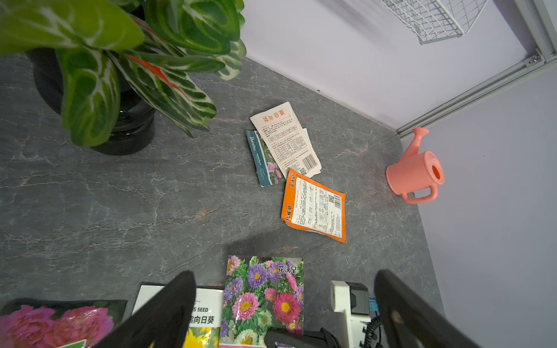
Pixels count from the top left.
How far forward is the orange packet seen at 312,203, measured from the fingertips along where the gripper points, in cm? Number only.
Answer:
28.8
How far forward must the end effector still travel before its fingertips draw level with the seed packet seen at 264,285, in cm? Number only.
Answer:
11.3
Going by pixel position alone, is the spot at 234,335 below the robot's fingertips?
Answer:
yes
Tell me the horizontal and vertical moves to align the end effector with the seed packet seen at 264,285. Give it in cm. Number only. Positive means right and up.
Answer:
(-2.3, -16.7)
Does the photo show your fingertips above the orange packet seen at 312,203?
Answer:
no
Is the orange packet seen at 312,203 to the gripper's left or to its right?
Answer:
right
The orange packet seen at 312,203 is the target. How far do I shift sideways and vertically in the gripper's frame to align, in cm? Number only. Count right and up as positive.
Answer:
(6.9, -16.3)
